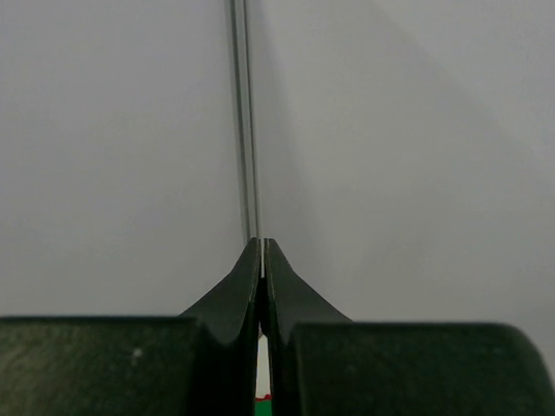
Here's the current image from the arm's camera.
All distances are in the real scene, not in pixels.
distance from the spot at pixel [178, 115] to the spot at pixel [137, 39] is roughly 124 mm
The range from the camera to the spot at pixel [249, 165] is 786 mm.
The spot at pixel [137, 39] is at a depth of 510 mm.
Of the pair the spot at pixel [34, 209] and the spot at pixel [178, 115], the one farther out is the spot at pixel [178, 115].
